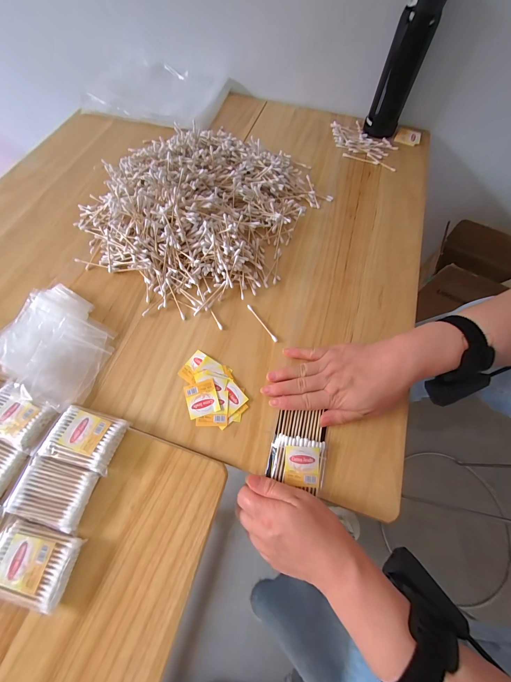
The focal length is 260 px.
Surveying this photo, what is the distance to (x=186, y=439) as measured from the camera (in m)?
0.321

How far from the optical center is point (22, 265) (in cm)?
41.0

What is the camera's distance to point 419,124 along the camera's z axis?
0.565m

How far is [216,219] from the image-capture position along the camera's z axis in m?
0.401

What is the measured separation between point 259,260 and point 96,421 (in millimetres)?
318

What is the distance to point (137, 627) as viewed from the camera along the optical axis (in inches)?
9.69

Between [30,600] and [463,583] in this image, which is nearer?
[30,600]

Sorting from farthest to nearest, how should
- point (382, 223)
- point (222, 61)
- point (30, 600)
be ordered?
point (222, 61), point (382, 223), point (30, 600)

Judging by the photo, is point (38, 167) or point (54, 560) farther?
point (38, 167)

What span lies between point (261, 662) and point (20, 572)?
650 mm

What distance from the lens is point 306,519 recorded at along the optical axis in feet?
0.843

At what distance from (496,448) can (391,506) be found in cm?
69.9

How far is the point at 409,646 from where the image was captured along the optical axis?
204 millimetres

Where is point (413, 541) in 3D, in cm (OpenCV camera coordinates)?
(41.5, 52.4, 68.7)

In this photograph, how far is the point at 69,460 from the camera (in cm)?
28.7

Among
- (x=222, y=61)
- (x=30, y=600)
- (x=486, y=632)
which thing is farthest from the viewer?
(x=222, y=61)

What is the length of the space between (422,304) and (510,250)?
226 millimetres

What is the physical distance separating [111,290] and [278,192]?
33.0 cm

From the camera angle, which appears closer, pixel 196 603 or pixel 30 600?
pixel 30 600

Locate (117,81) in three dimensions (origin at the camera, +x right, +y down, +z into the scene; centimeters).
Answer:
(-35.7, -67.1, 67.8)

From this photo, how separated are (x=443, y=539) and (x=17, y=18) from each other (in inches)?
65.34

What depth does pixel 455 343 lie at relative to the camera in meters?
0.293

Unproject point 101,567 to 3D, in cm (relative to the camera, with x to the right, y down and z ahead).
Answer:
(-15.3, 22.6, 26.1)
